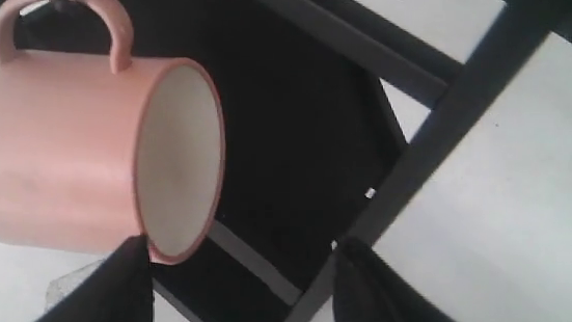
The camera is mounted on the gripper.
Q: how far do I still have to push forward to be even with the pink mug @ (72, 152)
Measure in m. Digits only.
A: 0.068
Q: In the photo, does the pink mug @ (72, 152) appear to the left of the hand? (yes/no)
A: yes
